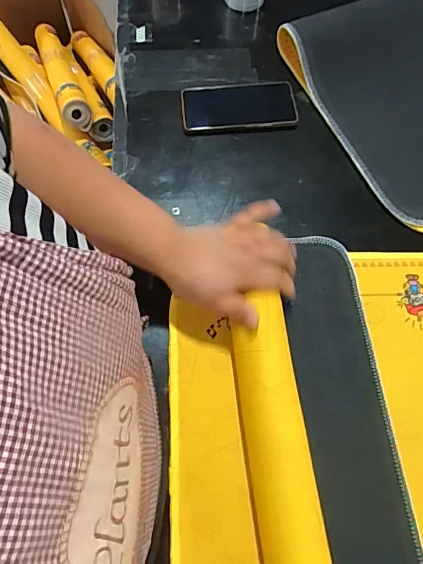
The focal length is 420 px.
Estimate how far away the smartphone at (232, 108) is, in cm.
60.8
